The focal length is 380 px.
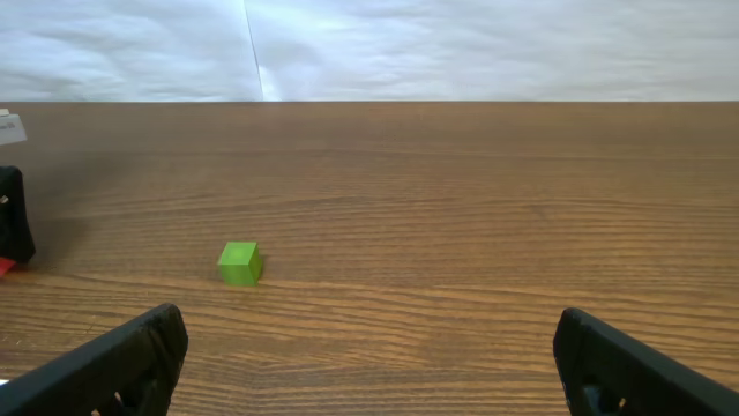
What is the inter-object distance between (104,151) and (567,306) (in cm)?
59.2

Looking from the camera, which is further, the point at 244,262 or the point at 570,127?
the point at 570,127

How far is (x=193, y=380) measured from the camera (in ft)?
0.838

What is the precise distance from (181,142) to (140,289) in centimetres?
28.0

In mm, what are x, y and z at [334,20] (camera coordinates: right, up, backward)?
(-50, 283, -557)

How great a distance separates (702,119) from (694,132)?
0.165ft

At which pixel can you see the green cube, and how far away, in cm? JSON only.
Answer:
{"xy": [238, 262], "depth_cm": 31.5}

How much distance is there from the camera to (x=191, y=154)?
510 mm

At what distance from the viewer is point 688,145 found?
48.8 cm

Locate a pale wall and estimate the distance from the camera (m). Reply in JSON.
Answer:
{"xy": [463, 46], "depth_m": 0.570}

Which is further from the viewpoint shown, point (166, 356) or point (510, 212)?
point (510, 212)

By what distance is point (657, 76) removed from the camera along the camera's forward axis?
0.580m

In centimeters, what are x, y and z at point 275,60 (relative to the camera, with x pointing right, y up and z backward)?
(-14.7, 24.1, -60.2)

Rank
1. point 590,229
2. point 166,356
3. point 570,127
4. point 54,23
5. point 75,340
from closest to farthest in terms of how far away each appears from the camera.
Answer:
point 166,356
point 75,340
point 590,229
point 570,127
point 54,23

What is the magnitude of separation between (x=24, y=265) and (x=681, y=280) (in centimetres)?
58.7

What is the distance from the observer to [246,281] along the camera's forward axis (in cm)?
32.4

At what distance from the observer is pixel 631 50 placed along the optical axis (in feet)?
1.833

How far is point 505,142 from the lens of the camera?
0.509m

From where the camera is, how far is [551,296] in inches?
12.01
